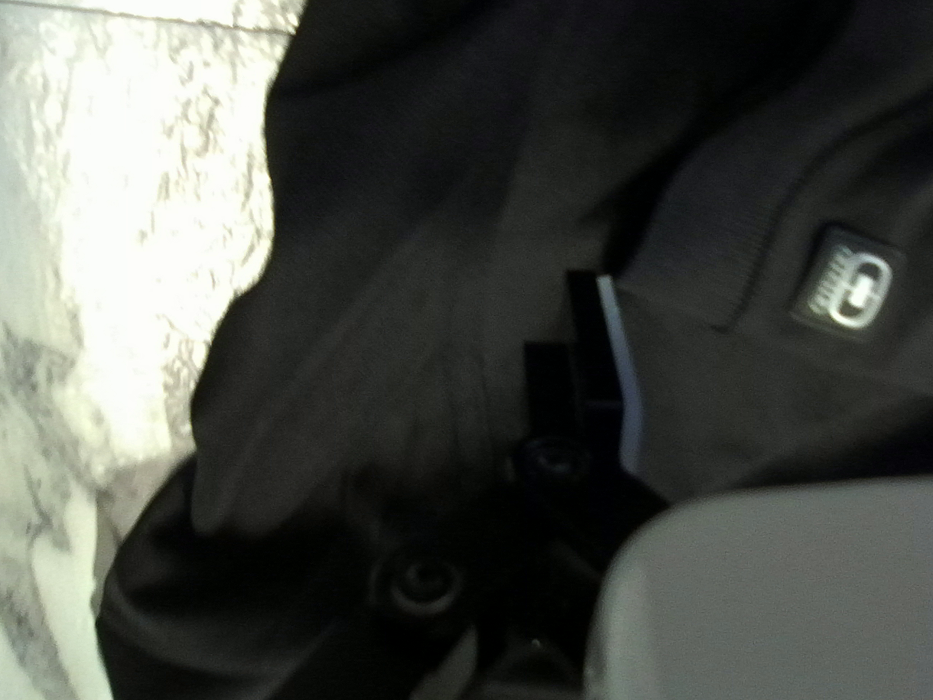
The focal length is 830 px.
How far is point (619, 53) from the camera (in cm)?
16.1
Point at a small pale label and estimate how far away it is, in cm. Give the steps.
Location: (851, 281)
Endpoints: (827, 331), (866, 238)
Size in pixels = √((866 − 827)² + (331 − 238)²) = 101 px
Real size ≈ 2.2 cm
Distance from the camera = focal length × real size / size in pixels = 830 × 2.2 / 101 = 18.1 cm
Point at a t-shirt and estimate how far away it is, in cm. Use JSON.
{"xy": [397, 249], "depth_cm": 18.5}
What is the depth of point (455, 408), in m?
0.211
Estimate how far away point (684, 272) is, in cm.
17.3
